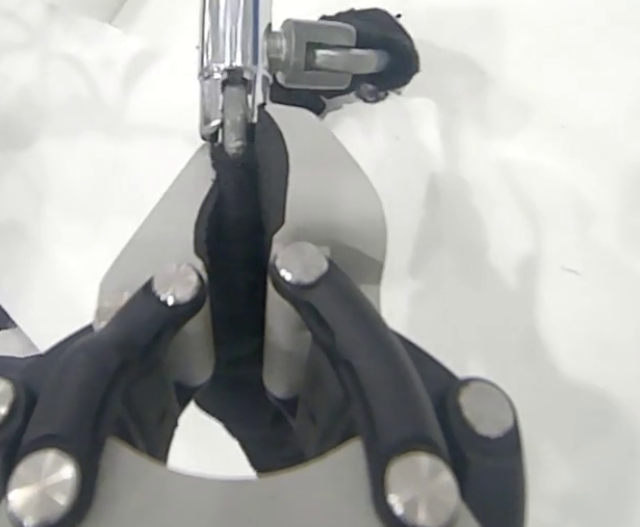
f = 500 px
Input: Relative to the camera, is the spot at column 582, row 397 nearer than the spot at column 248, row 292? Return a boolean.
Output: False
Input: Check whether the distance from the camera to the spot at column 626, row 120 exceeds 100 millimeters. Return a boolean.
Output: True
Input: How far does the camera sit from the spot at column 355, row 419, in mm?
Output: 75
